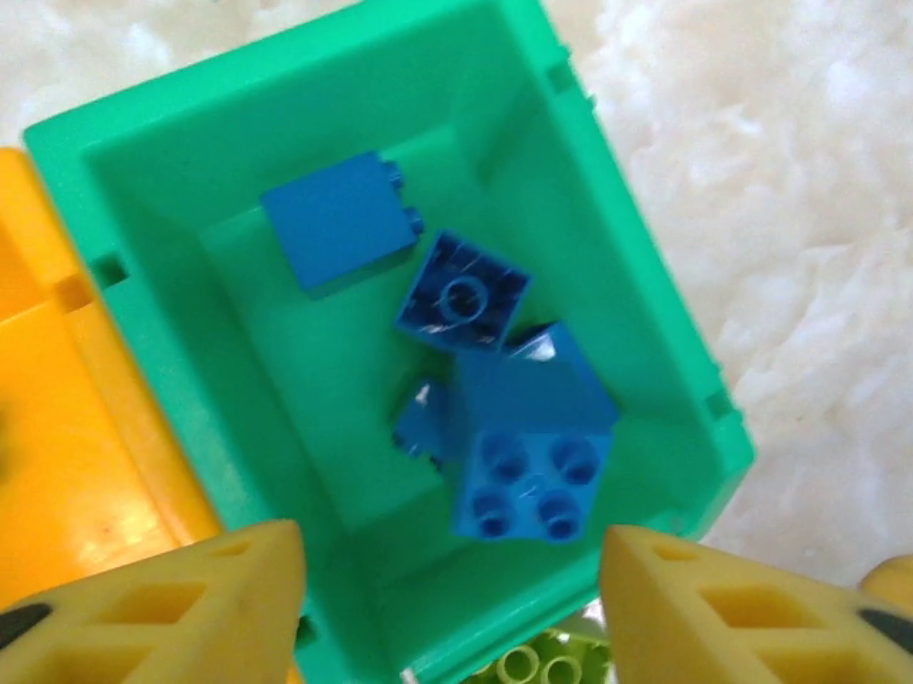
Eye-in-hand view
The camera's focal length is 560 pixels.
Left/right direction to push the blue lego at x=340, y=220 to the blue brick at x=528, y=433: right.
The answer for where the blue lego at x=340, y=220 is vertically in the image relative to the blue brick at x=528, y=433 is up.
